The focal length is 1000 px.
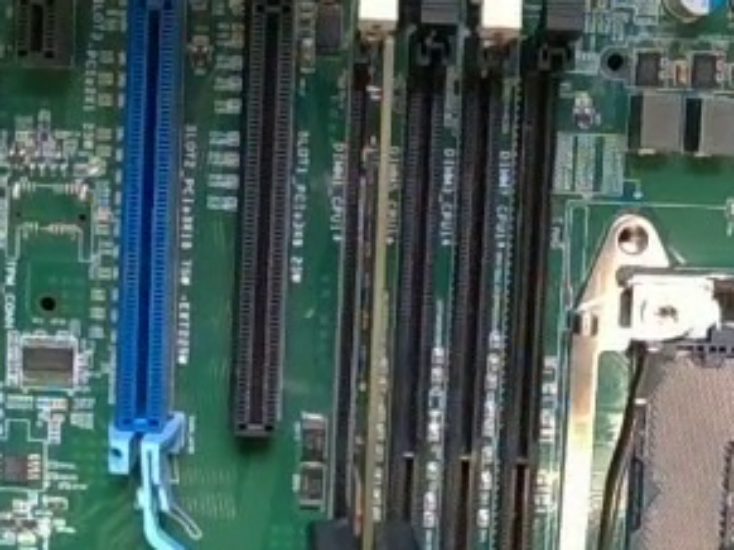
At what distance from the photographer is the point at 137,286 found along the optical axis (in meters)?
0.18

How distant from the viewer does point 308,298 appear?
0.611ft

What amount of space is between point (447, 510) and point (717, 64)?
96 millimetres

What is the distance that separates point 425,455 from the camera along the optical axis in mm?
190

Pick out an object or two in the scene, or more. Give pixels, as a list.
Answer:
- ram (384, 316)

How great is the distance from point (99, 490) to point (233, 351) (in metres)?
0.04

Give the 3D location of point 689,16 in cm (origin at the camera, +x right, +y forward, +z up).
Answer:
(5.8, 17.9, 4.6)

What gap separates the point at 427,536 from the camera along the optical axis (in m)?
0.19

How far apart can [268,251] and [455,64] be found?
48 mm

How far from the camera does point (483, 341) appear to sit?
0.616ft

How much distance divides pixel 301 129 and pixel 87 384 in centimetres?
6.3

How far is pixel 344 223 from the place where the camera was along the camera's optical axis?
184 mm

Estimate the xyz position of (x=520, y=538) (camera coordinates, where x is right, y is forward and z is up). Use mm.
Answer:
(28, 193, -49)

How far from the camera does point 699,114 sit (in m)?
0.18

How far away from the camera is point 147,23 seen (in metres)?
0.17
